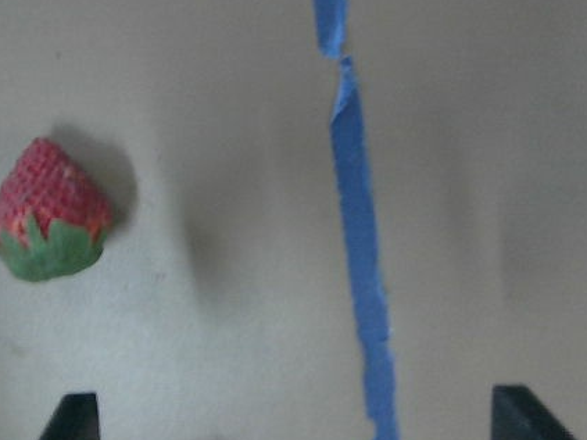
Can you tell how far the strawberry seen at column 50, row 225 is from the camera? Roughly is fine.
Estimated at 0.17 m.

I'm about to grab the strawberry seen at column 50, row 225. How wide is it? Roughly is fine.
It's about 0.03 m across.

